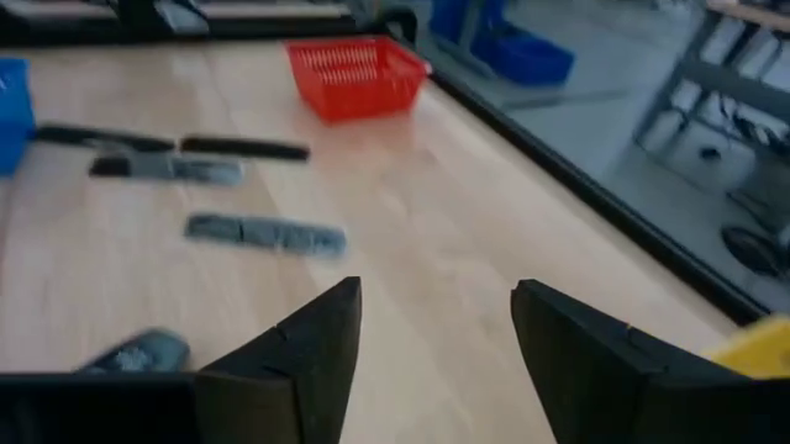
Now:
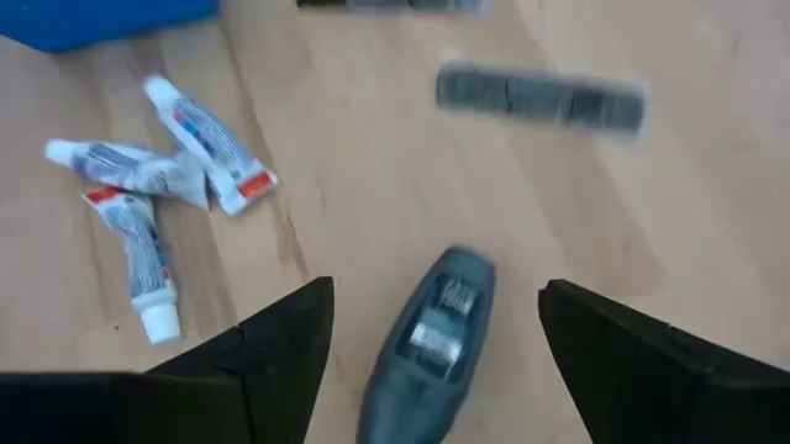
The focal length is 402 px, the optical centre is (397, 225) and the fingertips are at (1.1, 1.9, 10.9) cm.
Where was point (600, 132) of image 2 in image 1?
[309, 254]
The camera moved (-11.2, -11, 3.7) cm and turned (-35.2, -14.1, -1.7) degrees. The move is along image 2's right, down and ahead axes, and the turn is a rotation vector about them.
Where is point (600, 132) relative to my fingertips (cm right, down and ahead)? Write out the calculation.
Same point in image 1: (309, 254)
Lens distortion: small
With the camera's turn undone = (309, 254) rotated by (35.2, 14.1, 1.7) degrees = (410, -17)
Parallax in x = 410 - 600 = -190 px
Pixels from centre = 410 - 397 = 13 px
Depth = (focal length · move right - pixels from centre · move ahead) / parallax = (402 · (-11.2) - 13 · 3.7) / (-190) = (-4502.4 - 48.1) / (-190) = -4550.5 / (-190) = 23.9 cm
Right of the camera = (x - centre x) · depth / focal length = (600 - 397) · 23.9 / 402 = 12.1 cm
Down from the camera = (y - centre y) · depth / focal length = (132 - 225) · 23.9 / 402 = -5.5 cm
From the fingertips = (right, down, depth) - fingertips = (12.1, -5.5, 23.9) - (1.1, 1.9, 10.9) = (11.0, -7.4, 13.0) cm
Between the fingers? no
